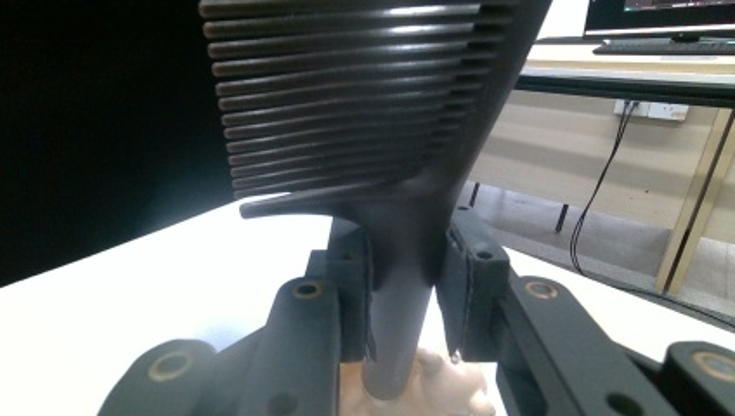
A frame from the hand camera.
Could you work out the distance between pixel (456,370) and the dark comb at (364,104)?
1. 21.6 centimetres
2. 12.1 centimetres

2.

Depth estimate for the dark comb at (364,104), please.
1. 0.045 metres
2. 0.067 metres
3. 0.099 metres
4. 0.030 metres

2.

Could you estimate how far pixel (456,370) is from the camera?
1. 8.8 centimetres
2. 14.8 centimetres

2.

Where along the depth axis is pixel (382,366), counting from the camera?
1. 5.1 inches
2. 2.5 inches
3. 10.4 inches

1.

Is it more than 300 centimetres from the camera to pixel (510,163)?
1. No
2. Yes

1.

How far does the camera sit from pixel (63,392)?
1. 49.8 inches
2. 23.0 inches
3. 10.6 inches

3.

